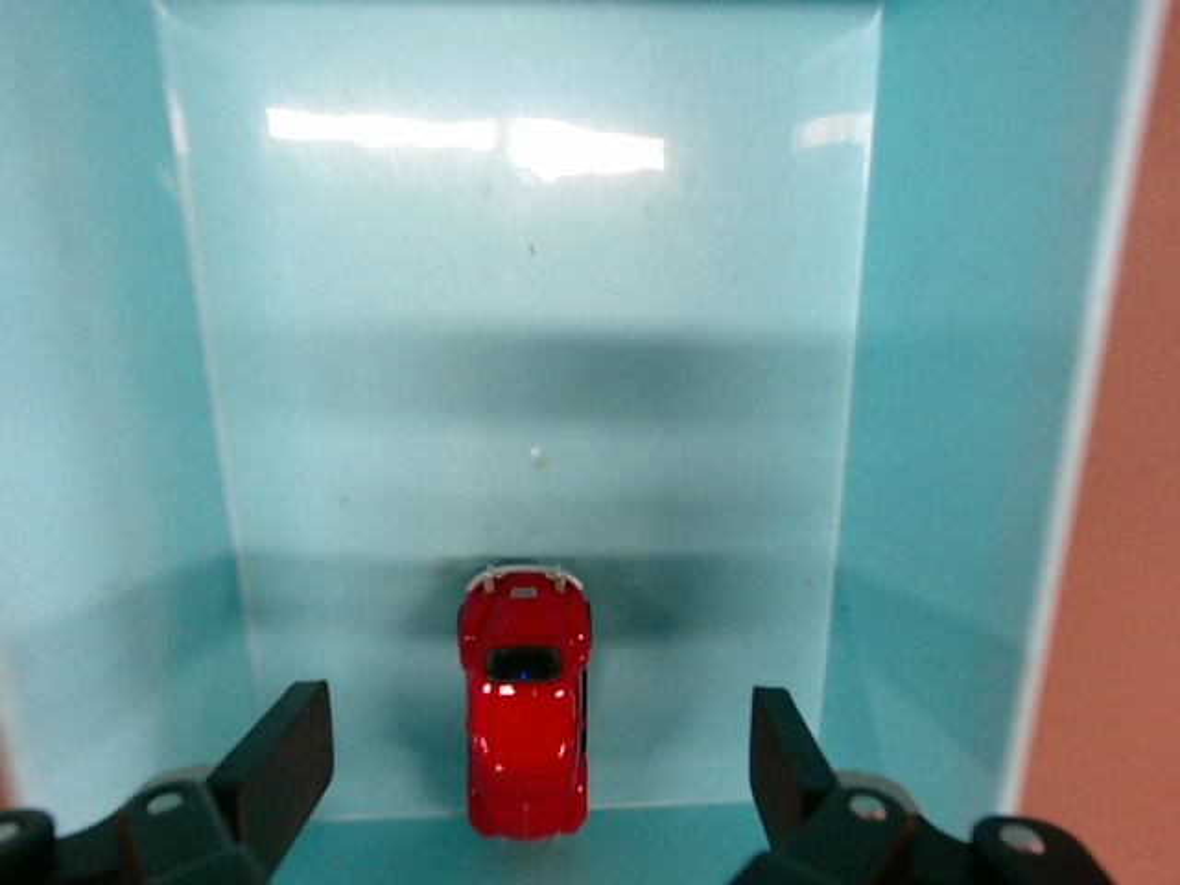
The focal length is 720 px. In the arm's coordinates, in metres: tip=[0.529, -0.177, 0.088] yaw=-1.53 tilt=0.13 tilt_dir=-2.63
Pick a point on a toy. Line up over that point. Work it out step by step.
Toy: at (522, 613)
Where the gripper would land: (545, 546)
Offset right in the picture ≈ -0.008 m
Offset up in the picture ≈ -0.010 m
Picture right, in the arm's axes = (cos(yaw), sin(yaw)) = (cos(-1.53), sin(-1.53)) = (0.041, -0.999)
Picture up, in the arm's axes = (-sin(yaw), cos(yaw)) = (0.999, 0.041)
Move = offset right × picture right + offset up × picture up = -0.008 × (0.041, -0.999) + (-0.010) × (0.999, 0.041) = (-0.010, 0.008) m
New position = tip + move = (0.529, -0.177) + (-0.010, 0.008) = (0.519, -0.169) m
Length of the move = √((-0.010)² + 0.008²) = 0.013 m
Lined up before moving (within 0.02 m)? 0.013 < 0.02, so yes
